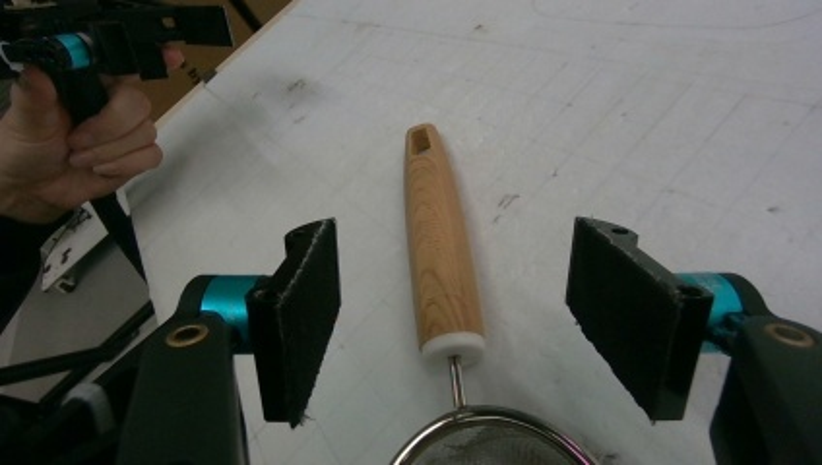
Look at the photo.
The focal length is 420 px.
**Question:** If the image is covered over from the top downward, is the handle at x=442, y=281 hidden before the strainer?
a: yes
b: no
**Answer:** a

**Question:** If a horizontal line swept up the image from its bottom edge, which would it touch first, the strainer or the handle?
a: the handle
b: the strainer
**Answer:** b

